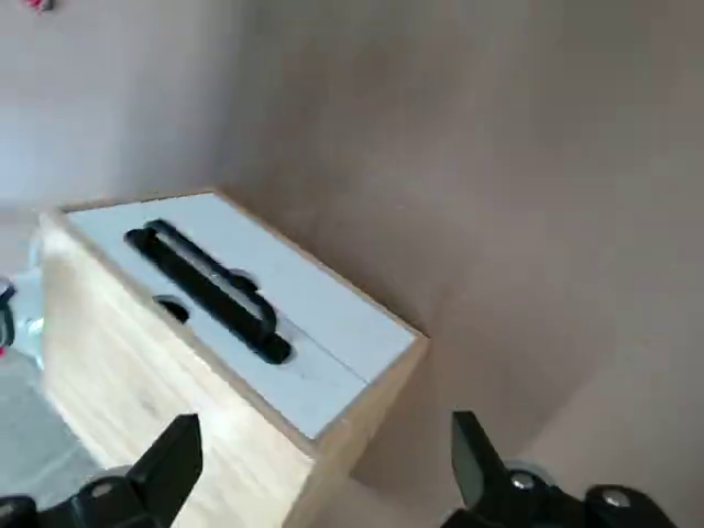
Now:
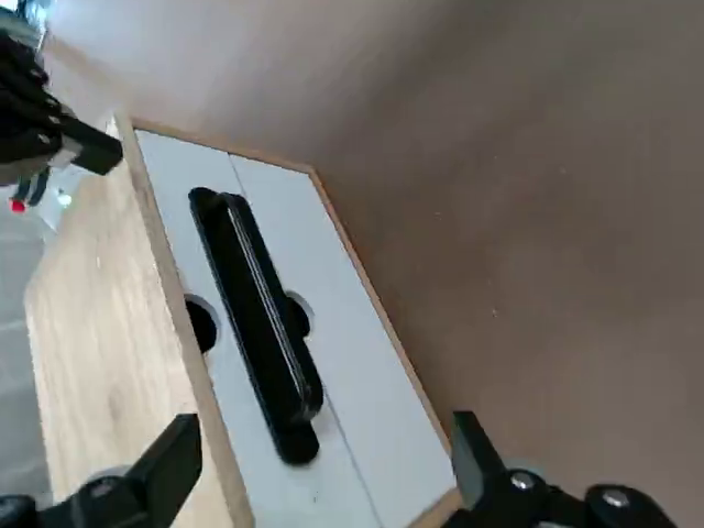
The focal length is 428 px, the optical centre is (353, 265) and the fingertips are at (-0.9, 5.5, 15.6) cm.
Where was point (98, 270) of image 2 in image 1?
[86, 323]
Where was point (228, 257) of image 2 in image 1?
[172, 264]
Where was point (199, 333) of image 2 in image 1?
[175, 313]
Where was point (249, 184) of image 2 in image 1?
[168, 214]
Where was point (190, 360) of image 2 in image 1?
[177, 330]
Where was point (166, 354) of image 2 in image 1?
[159, 337]
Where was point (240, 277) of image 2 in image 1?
[187, 271]
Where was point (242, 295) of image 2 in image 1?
[194, 281]
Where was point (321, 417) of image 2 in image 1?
[287, 331]
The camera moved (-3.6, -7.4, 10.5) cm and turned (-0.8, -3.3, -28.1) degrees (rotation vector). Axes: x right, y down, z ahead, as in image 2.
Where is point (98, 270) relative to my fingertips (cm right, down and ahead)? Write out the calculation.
In image 1: (86, 323)
Lens distortion: small
Without the rotation = (86, 323) rotated by (0.8, 3.3, 28.1) degrees = (124, 193)
Shift in y = 193 - 270 = -77 px
Pixels from centre = 193 - 265 = -72 px
Depth = (focal length * move down - pixels from centre * move ahead) / shift = (428 * (-7.4) - (-72) * 10.5) / (-77) = (-3167.2 - (-756)) / (-77) = -2411.2 / (-77) = 31.3 cm
Right of the camera: about -18.9 cm
Down from the camera: about 0.3 cm
Offset = (right, down, depth) - fingertips = (-18.9, 0.3, 31.3) - (-0.9, 5.5, 15.6) = (-18.0, -5.2, 15.7) cm
Between the fingers? no
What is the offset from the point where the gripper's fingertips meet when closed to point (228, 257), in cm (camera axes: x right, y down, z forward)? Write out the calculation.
In image 1: (172, 264)
Lens distortion: small
Without the rotation = (172, 264) rotated by (0.8, 3.3, 28.1) degrees = (222, 181)
Shift in y = 181 - 257 = -76 px
Pixels from centre = 181 - 265 = -84 px
Depth = (focal length * move down - pixels from centre * move ahead) / shift = (428 * (-7.4) - (-84) * 10.5) / (-76) = (-3167.2 - (-882)) / (-76) = -2285.2 / (-76) = 30.1 cm
Right of the camera = (x - centre x) * depth / focal length = (228 - 353) * 30.1 / 428 = -8.8 cm
Down from the camera = (y - centre y) * depth / focal length = (257 - 265) * 30.1 / 428 = -0.6 cm
Offset = (right, down, depth) - fingertips = (-8.8, -0.6, 30.1) - (-0.9, 5.5, 15.6) = (-7.9, -6.1, 14.5) cm
Between the fingers? no
